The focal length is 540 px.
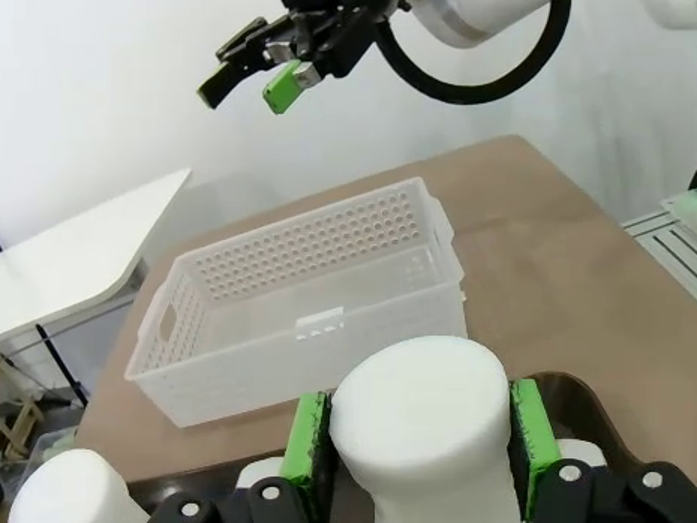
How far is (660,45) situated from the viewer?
47.29 inches

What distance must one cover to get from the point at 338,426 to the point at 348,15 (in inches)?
13.51

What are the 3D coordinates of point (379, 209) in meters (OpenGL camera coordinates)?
(0.033, 0.055, -0.569)

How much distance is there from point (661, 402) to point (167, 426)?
0.408 meters

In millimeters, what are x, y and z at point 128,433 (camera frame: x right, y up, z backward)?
(-211, -161, -470)

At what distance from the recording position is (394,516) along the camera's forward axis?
0.133 m

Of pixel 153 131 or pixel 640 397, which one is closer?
pixel 640 397

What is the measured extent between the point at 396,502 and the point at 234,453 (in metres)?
0.311

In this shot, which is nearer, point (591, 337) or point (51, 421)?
point (591, 337)

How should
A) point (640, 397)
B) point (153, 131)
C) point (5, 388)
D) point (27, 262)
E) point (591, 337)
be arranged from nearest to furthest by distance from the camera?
1. point (640, 397)
2. point (591, 337)
3. point (27, 262)
4. point (153, 131)
5. point (5, 388)

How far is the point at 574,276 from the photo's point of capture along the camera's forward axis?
0.454 metres

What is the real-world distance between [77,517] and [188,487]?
0.222 meters

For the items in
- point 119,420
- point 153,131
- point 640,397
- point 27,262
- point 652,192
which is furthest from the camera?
point 652,192

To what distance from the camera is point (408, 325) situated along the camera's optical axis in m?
0.406

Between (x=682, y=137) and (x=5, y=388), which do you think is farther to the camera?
(x=5, y=388)

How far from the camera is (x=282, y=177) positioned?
135.9 centimetres

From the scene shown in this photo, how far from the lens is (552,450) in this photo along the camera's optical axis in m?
0.111

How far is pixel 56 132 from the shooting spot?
128.8 centimetres

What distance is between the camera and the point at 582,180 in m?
1.402

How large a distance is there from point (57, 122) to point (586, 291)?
53.13 inches

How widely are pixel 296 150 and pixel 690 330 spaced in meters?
1.097

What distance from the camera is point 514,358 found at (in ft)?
1.306

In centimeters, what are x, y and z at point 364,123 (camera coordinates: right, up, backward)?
(3.7, 33.4, -128.9)
